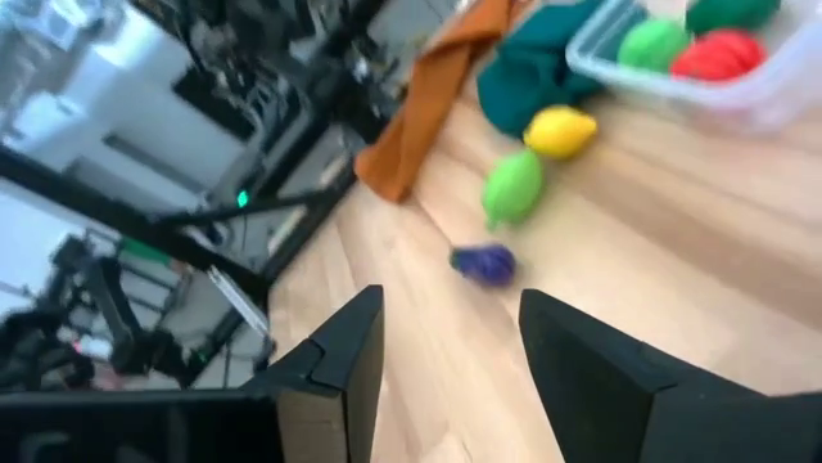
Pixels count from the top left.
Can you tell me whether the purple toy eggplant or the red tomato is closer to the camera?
the red tomato
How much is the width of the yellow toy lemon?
5.0 cm
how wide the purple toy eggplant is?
3.3 cm
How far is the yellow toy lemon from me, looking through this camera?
36.2 cm
